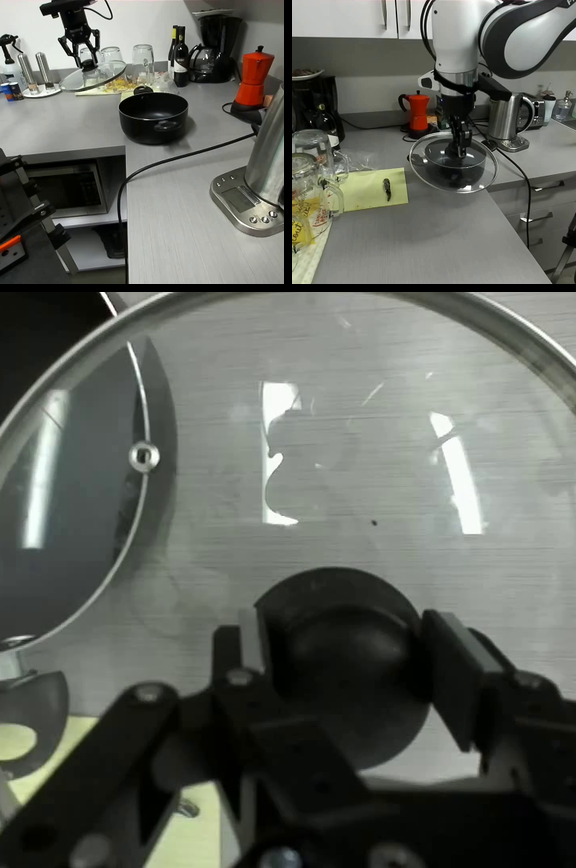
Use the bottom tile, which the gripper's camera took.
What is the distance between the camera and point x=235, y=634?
approximately 15.0 cm

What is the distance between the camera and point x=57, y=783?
approximately 9.1 cm

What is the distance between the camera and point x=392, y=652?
approximately 15.7 cm

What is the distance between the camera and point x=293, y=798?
approximately 8.7 cm

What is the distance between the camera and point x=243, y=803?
approximately 11.0 cm

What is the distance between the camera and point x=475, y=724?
approximately 13.9 cm

